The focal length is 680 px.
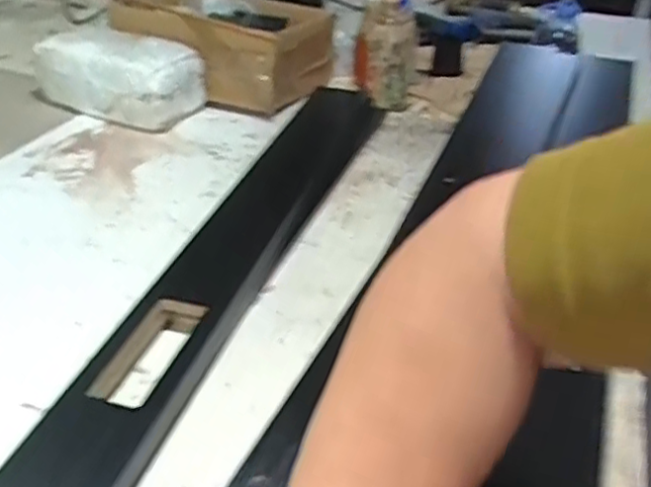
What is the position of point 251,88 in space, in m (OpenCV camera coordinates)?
(-0.117, -0.247, 1.083)

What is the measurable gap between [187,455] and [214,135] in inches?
24.69

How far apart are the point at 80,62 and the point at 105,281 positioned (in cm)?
46.3

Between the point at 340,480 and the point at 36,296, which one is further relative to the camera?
the point at 36,296

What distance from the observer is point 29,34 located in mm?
1453

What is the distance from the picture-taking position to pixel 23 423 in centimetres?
56.8

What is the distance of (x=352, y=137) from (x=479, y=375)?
803 mm

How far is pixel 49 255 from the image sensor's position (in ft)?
2.469

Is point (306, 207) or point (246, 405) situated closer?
point (246, 405)

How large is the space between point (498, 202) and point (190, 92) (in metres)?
0.861

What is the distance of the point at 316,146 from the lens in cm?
100.9

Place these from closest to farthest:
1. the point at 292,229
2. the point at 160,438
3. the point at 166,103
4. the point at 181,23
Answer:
the point at 160,438 < the point at 292,229 < the point at 166,103 < the point at 181,23

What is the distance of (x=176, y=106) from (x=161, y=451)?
0.646 metres

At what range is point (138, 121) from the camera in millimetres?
1073

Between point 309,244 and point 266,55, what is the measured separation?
0.362 meters

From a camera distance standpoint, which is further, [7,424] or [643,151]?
[7,424]

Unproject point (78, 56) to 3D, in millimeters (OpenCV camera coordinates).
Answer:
(-383, -290, 1054)

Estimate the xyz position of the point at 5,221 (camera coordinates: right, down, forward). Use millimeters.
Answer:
(-386, -26, 820)

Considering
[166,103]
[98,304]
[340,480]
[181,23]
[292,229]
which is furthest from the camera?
[181,23]

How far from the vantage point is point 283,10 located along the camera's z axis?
1.256m

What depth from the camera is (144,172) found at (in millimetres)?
930

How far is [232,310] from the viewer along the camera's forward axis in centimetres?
72.6

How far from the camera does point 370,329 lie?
0.284 meters
